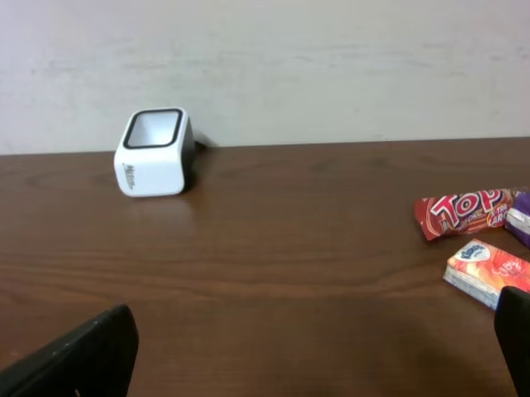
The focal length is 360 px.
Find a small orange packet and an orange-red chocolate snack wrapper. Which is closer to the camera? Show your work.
Small orange packet: at (483, 269), depth ≈ 29.7 cm
Orange-red chocolate snack wrapper: at (454, 214), depth ≈ 36.1 cm
Compare the depths: 29.7 < 36.1
Closer: small orange packet
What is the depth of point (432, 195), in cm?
45.9
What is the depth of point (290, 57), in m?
0.529
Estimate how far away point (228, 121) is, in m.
0.585
